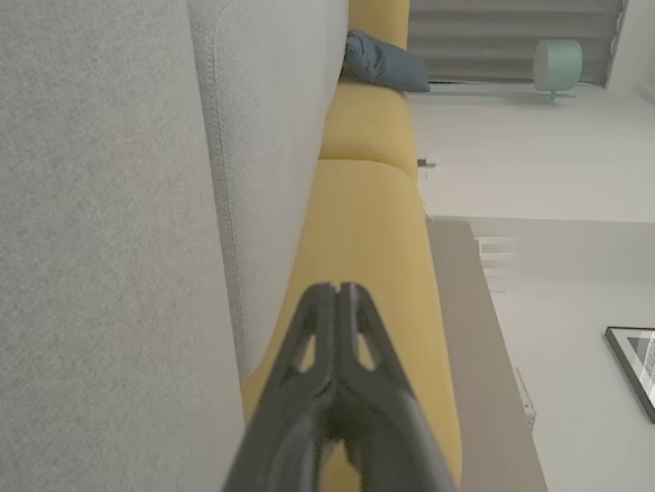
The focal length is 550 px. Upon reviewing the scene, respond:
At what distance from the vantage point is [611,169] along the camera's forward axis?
2498mm

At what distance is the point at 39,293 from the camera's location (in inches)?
7.98

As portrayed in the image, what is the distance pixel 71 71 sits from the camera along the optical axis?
0.723 feet

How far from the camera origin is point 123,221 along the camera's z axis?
0.27 metres

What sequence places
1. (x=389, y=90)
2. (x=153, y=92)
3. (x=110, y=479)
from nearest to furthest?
(x=110, y=479) → (x=153, y=92) → (x=389, y=90)

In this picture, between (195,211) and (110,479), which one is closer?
(110,479)

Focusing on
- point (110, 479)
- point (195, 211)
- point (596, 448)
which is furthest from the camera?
point (596, 448)

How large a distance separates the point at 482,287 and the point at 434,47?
2411 millimetres

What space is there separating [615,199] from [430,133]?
1.02 meters

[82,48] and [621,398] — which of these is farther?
[621,398]

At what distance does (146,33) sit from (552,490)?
146.6cm

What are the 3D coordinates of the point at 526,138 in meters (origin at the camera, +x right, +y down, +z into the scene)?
(1.035, -0.560, 2.850)

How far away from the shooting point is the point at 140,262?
0.29 metres

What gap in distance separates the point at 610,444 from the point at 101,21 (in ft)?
5.48

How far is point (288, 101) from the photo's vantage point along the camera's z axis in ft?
2.91

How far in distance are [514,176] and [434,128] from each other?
2.235ft

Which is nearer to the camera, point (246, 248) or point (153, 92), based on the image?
point (153, 92)

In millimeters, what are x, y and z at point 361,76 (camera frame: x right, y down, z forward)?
(151, -759, 2464)

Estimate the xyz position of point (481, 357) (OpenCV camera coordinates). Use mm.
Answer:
(400, 290, 1418)

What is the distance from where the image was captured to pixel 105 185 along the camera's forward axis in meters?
0.25

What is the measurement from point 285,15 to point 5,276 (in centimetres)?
81.3

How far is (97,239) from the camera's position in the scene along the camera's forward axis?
0.794 feet

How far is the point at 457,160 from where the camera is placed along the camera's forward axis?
2597mm
